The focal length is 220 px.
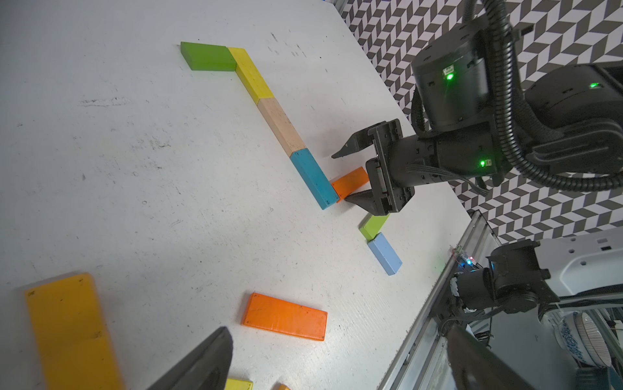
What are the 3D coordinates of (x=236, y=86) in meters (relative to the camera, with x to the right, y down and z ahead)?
(-0.138, -0.170, 0.327)

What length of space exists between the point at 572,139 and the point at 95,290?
371mm

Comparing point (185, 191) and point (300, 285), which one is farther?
point (300, 285)

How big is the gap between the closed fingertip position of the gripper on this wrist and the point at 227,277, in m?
0.17

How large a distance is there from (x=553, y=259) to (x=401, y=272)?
194mm

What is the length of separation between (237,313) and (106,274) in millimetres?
109

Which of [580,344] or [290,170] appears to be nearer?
[290,170]

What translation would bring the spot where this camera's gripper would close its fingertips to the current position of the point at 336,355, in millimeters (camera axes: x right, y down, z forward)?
(8, 111, 159)

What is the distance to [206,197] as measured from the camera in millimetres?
242

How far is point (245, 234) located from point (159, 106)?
0.17m

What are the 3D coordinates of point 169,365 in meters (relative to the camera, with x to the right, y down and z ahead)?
(-0.130, 0.120, 0.176)

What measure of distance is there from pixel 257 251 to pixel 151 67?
0.815 feet

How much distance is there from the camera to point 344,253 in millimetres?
318

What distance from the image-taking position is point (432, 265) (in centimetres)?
42.2

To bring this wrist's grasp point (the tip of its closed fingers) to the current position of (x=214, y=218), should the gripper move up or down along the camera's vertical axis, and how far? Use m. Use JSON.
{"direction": "up", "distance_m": 0.038}

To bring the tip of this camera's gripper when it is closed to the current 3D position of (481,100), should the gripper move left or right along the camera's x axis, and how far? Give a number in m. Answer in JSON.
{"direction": "right", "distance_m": 0.123}

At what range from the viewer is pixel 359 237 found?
0.34 meters

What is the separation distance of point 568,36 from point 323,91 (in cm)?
48.4

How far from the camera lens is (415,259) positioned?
0.40m

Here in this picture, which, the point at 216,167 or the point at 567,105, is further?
the point at 216,167

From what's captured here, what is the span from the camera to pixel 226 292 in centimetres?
21.8

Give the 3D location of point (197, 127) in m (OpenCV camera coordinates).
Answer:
(-0.162, -0.092, 0.268)

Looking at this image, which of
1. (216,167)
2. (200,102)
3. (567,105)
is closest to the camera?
(567,105)

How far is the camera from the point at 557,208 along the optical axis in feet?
1.72

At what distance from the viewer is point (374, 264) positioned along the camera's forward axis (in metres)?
0.34

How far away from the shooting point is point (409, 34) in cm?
59.8

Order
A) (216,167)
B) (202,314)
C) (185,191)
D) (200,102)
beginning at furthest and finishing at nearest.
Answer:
(200,102) > (216,167) > (185,191) > (202,314)
